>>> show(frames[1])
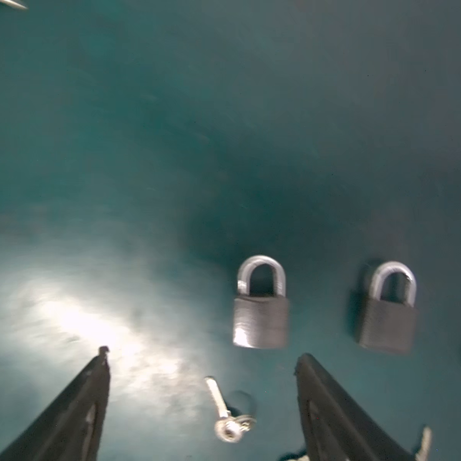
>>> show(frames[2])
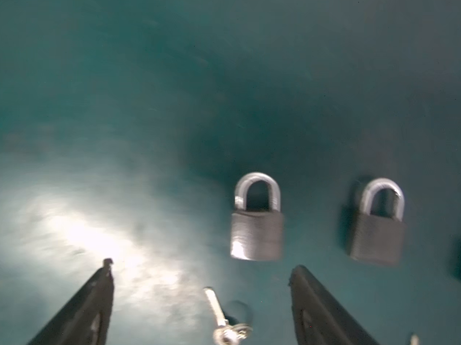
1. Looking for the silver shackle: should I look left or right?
right
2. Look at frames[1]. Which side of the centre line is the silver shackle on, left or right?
right
